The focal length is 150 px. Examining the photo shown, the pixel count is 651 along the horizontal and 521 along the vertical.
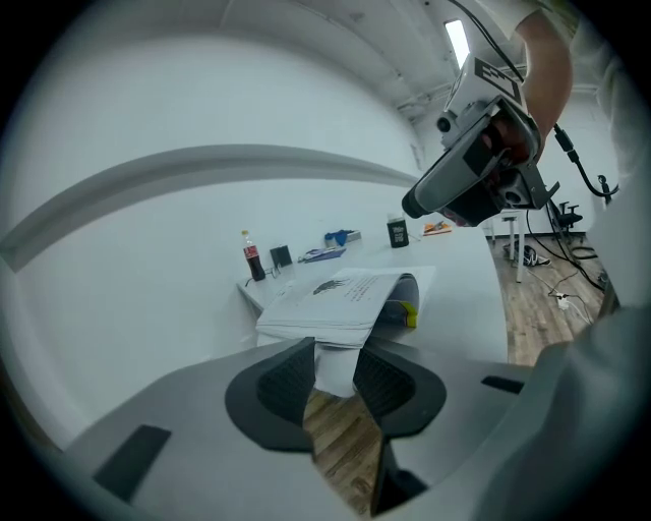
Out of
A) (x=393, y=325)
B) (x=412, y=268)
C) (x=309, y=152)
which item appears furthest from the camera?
(x=309, y=152)

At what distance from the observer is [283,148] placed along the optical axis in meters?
0.831

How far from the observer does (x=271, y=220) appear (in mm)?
938

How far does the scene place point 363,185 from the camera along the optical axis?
5.100 feet

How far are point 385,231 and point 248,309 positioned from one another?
162.9cm

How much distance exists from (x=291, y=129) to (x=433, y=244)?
1.108 meters

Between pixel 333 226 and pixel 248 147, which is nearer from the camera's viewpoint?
pixel 248 147

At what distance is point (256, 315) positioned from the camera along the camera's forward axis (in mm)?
868

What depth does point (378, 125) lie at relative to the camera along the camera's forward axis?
5.232ft

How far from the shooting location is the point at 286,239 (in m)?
1.005

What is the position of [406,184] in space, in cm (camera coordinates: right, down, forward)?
(131.2, -131.0, 233.0)

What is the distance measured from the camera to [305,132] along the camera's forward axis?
916 millimetres

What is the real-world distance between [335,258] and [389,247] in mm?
257

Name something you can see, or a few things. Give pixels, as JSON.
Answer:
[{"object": "book", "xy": [341, 300]}]

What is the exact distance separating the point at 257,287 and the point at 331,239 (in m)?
0.697

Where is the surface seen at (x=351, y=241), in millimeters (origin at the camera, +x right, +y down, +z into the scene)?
(168, -150, 1187)

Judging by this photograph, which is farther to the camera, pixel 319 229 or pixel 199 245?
pixel 319 229

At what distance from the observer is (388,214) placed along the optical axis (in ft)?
2.087
